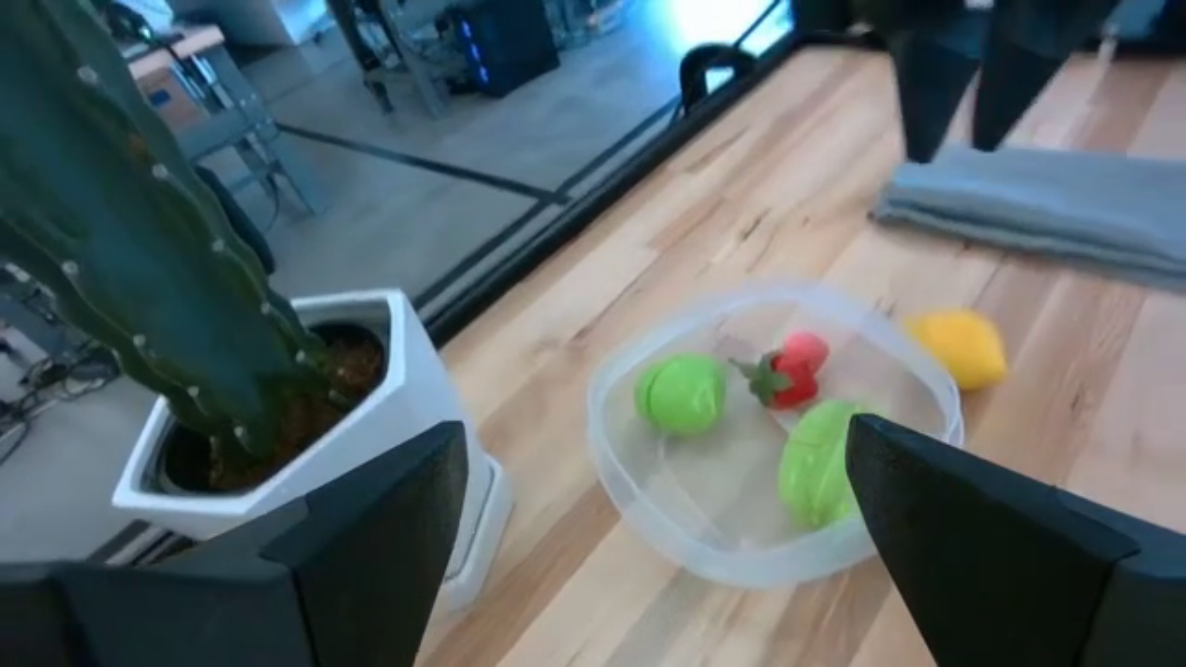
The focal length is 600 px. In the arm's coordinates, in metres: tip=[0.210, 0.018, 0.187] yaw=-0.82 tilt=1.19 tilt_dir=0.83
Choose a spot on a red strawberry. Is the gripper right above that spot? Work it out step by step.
Red strawberry: pixel (794, 367)
Where the gripper would land: below the picture
Error right in the picture ≈ 0.068 m
Error up in the picture ≈ 0.180 m
Picture right, in the arm's axes = (cos(yaw), sin(yaw)) = (cos(-0.82), sin(-0.82)) = (0.682, -0.731)
Picture up, in the arm's axes = (-sin(yaw), cos(yaw)) = (0.731, 0.682)
Move = error right × picture right + error up × picture up = 0.068 × (0.682, -0.731) + 0.180 × (0.731, 0.682) = (0.178, 0.073) m
Goal = tip + move = (0.210, 0.018) + (0.178, 0.073) = (0.388, 0.091) m
Distance to move = √(0.178² + 0.073²) = 0.192 m
Lined up (within 0.02 m)? 0.192 ≥ 0.02, so no
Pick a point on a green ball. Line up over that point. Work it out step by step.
Green ball: pixel (681, 393)
Where the gripper would land: below the picture
Error right in the picture ≈ 0.002 m
Error up in the picture ≈ 0.164 m
Picture right, in the arm's axes = (cos(yaw), sin(yaw)) = (cos(-0.82), sin(-0.82)) = (0.682, -0.731)
Picture up, in the arm's axes = (-sin(yaw), cos(yaw)) = (0.731, 0.682)
Move = error right × picture right + error up × picture up = 0.002 × (0.682, -0.731) + 0.164 × (0.731, 0.682) = (0.121, 0.110) m
Goal = tip + move = (0.210, 0.018) + (0.121, 0.110) = (0.331, 0.128) m
Distance to move = √(0.121² + 0.110²) = 0.164 m
Lined up already (within 0.02 m)? 0.164 ≥ 0.02, so no
